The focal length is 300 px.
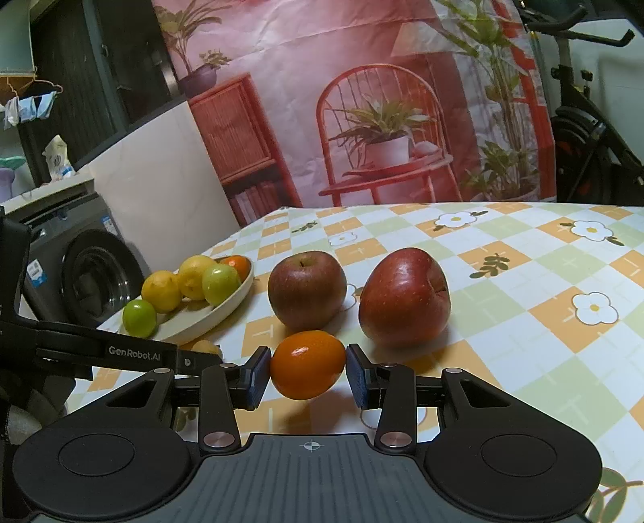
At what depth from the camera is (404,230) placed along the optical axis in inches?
14.47

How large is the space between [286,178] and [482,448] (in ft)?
2.965

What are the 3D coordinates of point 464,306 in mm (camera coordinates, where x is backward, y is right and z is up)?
(-206, 119, -19)

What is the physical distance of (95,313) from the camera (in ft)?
3.494

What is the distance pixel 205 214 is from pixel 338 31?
895 mm

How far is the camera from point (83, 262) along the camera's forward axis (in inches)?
38.70

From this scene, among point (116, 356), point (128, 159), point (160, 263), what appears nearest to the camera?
point (116, 356)

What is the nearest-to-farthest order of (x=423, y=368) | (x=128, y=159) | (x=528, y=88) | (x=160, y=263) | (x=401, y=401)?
(x=401, y=401) → (x=423, y=368) → (x=528, y=88) → (x=128, y=159) → (x=160, y=263)

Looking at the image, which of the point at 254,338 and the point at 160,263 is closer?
the point at 254,338

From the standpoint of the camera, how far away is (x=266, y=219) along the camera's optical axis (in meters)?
0.661

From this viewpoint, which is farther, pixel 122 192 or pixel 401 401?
pixel 122 192

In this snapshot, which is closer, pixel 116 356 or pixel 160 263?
pixel 116 356

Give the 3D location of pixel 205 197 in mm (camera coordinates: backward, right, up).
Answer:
(-1186, -429, 354)

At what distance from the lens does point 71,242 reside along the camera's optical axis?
34.01 inches

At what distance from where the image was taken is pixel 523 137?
0.790 meters

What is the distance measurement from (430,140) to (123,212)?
131.0cm

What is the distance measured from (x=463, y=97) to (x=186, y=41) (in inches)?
35.62

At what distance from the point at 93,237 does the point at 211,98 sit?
72.3cm

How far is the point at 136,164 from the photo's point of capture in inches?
43.40

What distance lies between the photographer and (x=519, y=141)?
801 millimetres

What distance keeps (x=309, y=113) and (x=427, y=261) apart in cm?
78.4

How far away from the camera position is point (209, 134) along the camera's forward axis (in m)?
0.799

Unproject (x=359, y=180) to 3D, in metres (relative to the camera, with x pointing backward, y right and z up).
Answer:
(-0.892, 0.161, 0.314)
